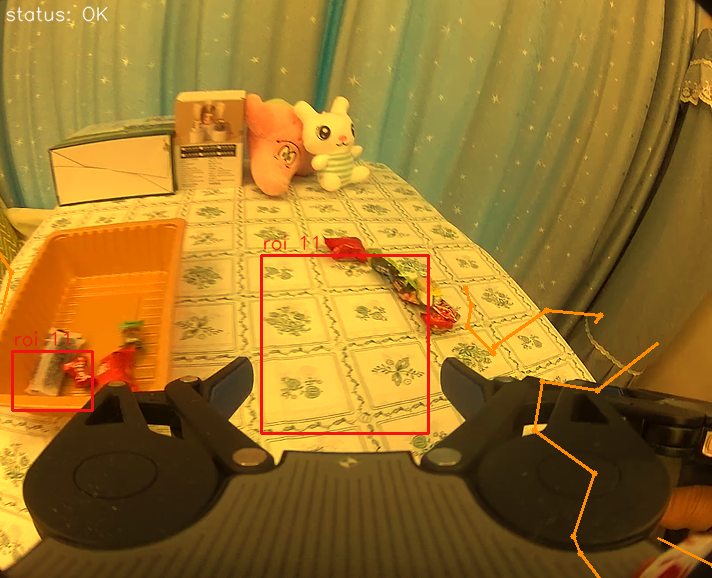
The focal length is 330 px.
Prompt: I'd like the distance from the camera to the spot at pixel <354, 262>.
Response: 475 mm

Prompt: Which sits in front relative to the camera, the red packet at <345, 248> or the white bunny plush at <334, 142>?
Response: The red packet

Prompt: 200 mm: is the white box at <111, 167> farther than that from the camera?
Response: Yes

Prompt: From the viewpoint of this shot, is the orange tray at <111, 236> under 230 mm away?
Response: No

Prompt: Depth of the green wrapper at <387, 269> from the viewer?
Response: 431 mm

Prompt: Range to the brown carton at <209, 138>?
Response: 537 mm

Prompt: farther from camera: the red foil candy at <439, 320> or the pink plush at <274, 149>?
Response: The pink plush

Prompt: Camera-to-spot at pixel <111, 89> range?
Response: 652 mm

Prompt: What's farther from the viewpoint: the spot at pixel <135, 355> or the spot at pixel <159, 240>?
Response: The spot at pixel <159, 240>

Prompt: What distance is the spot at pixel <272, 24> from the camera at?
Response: 619 mm

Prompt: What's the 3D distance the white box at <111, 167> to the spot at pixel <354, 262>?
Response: 486 mm

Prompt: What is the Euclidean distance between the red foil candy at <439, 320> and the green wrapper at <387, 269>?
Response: 101 mm

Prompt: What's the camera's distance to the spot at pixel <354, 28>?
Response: 619 mm

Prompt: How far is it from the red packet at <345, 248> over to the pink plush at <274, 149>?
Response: 286 mm

